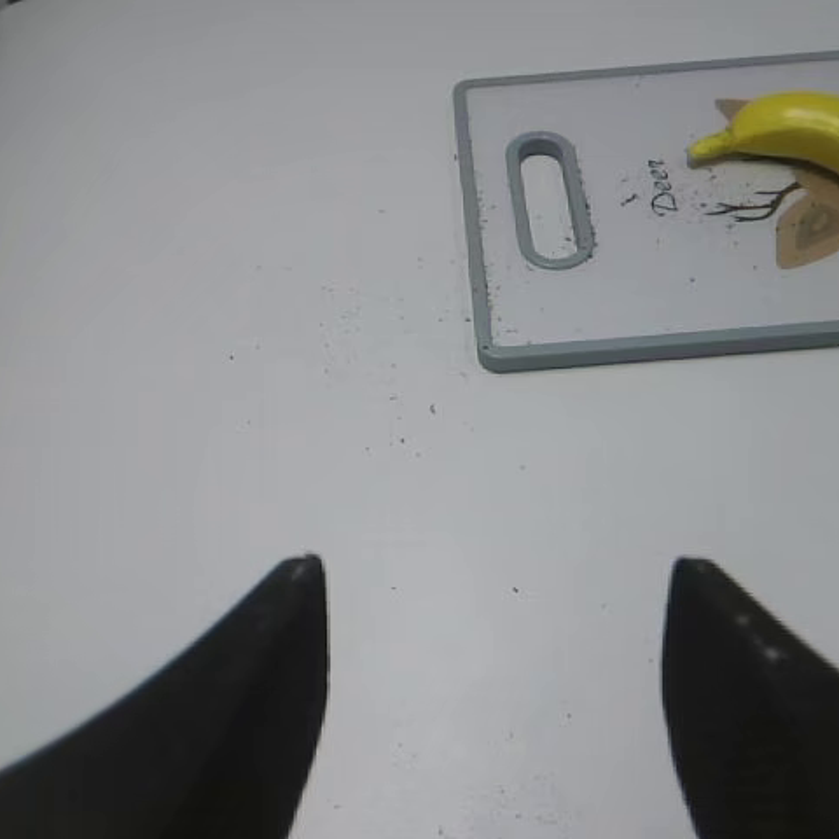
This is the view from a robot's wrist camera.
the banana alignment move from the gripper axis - 18.2cm to the right, then 4.2cm up
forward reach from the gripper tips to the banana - 37.4cm
